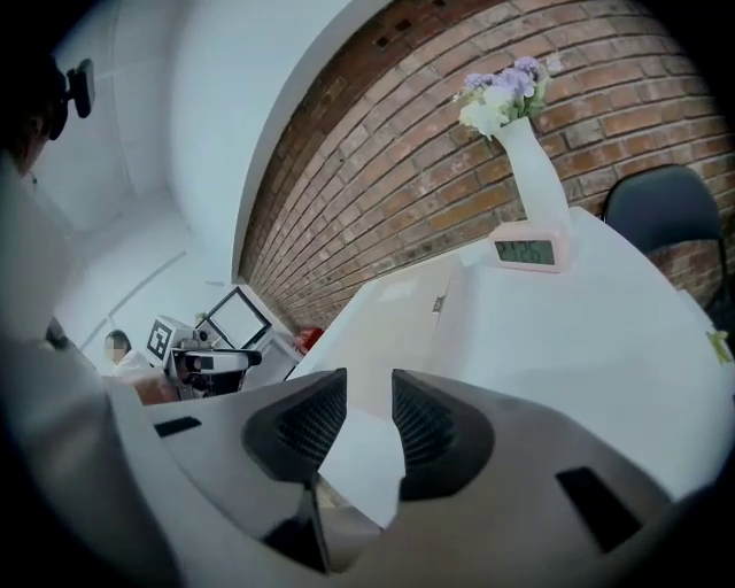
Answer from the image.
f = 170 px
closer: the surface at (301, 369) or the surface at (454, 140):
the surface at (454, 140)
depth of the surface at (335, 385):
0.099 m
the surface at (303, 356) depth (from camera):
1.751 m
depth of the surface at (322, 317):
1.339 m
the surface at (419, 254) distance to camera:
0.598 m
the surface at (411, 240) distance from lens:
0.581 m
